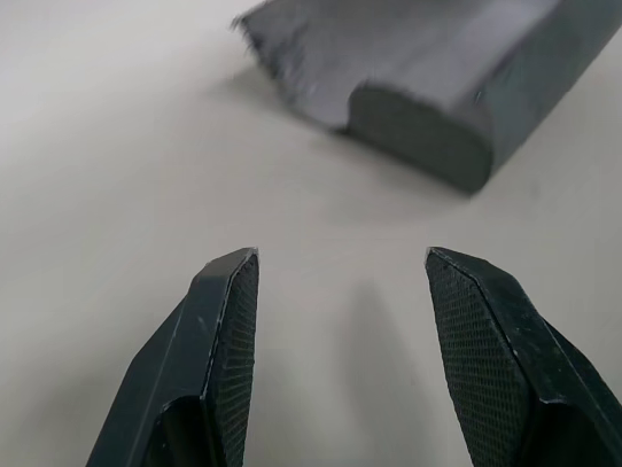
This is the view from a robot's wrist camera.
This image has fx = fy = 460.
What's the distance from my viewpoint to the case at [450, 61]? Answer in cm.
The case at [450, 61] sits about 20.1 centimeters away.
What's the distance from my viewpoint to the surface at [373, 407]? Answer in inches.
Depth: 4.2 inches.
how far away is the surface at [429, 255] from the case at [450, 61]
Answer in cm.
They're about 12.4 centimeters apart.
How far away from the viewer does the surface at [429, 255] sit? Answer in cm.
Approximately 11.4 centimeters.
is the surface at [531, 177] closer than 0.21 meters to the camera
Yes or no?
yes
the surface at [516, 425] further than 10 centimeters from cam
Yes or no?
no
